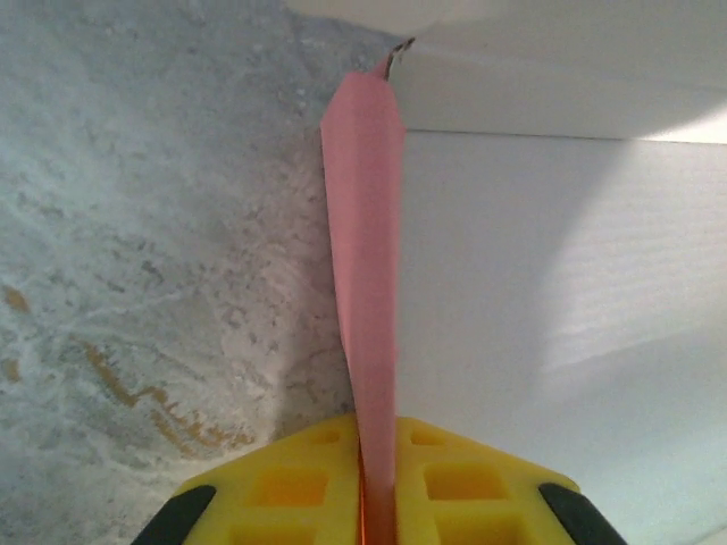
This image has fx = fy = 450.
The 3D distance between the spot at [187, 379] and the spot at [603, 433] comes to 11.4 centimetres.
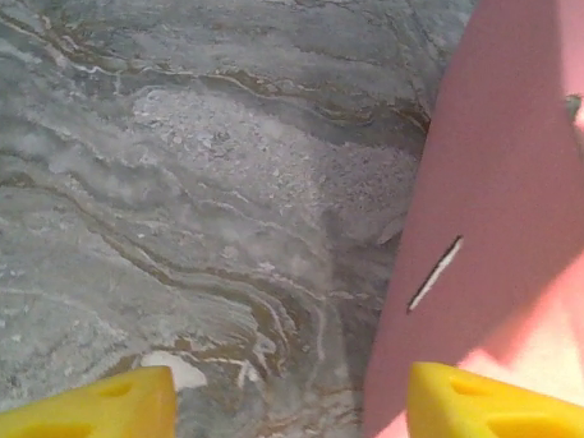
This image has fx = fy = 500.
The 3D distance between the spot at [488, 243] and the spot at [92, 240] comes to 13.3 centimetres.
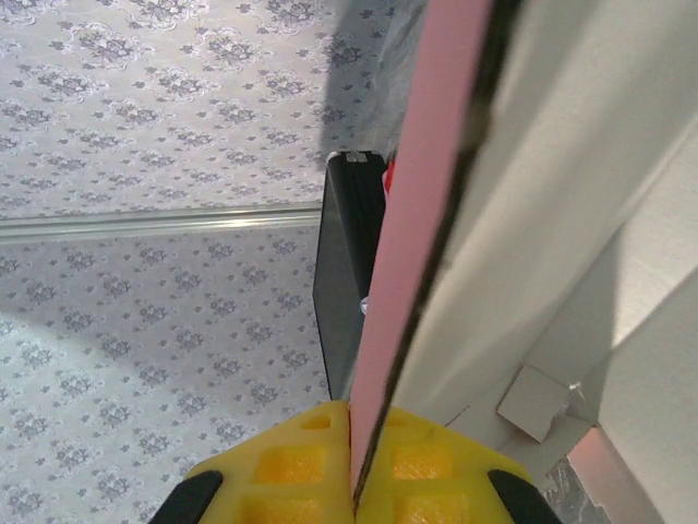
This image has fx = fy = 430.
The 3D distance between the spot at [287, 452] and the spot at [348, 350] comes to 37.7 centimetres.
